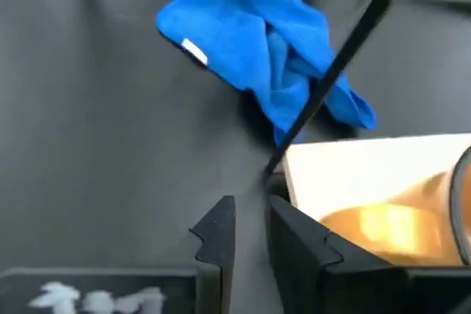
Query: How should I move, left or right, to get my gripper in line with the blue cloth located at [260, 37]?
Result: The blue cloth? right.
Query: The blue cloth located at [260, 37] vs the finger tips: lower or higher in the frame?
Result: The blue cloth located at [260, 37] is higher in the frame.
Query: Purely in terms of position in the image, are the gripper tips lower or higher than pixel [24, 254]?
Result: In the image, the gripper tips appear higher than pixel [24, 254].
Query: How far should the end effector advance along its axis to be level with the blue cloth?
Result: Roughly 8.7 in.
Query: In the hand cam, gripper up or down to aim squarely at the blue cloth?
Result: Up from the camera's view.
